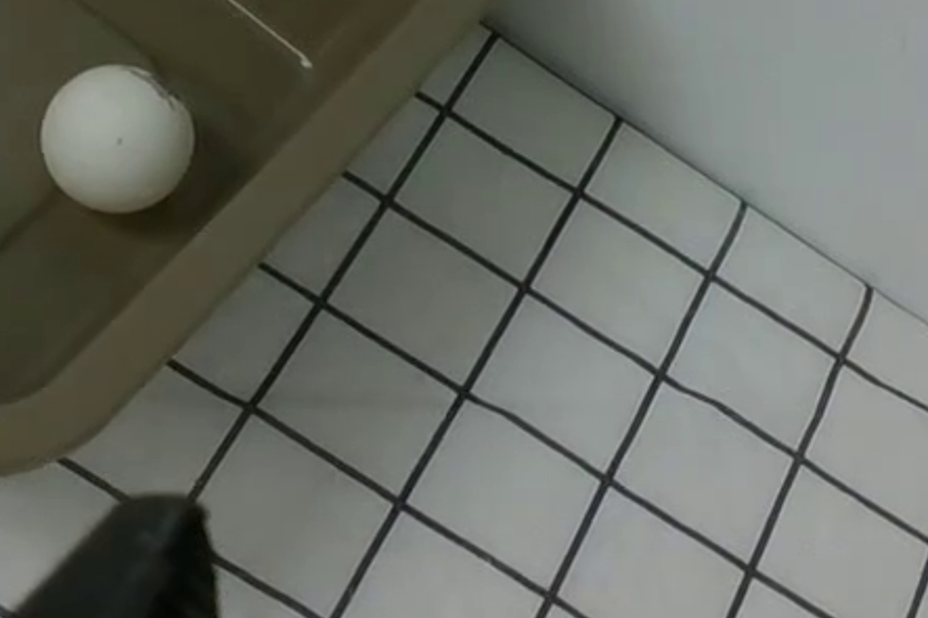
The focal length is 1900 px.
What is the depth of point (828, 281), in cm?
59.1
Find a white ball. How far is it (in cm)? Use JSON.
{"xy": [112, 120], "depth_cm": 49.5}
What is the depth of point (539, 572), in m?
0.512
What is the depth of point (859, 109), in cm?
54.8
